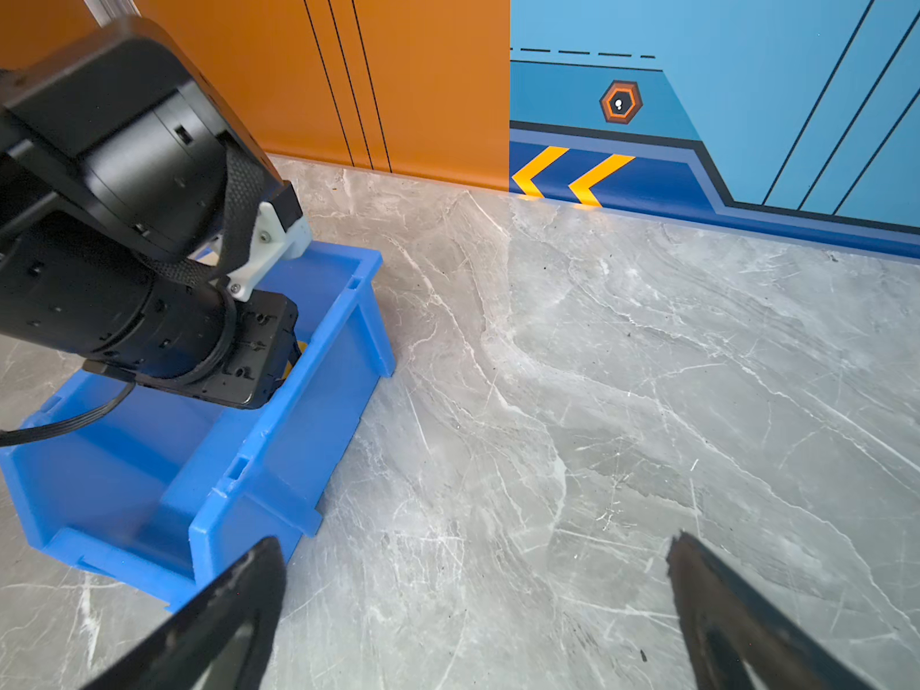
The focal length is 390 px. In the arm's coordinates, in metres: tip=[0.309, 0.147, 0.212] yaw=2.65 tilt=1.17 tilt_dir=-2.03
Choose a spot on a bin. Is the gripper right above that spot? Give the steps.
Bin: pixel (146, 497)
Where the gripper would land: (496, 632)
Gap right in the image ~ -0.266 m
Gap up in the image ~ 0.081 m
Image right, in the arm's axes = (cos(yaw), sin(yaw)) = (cos(2.65), sin(2.65)) = (-0.882, 0.472)
Image up, in the arm's axes = (-sin(yaw), cos(yaw)) = (-0.472, -0.882)
Move = gap right * image right + gap up * image up = -0.266 * (-0.882, 0.472) + 0.081 * (-0.472, -0.882) = (0.196, -0.197) m
Target = tip + move = (0.309, 0.147) + (0.196, -0.197) = (0.505, -0.050) m
Length of the move = sqrt(0.196**2 + (-0.197)**2) = 0.278 m
Lined up (within 0.02 m)? 0.278 >= 0.02, so no
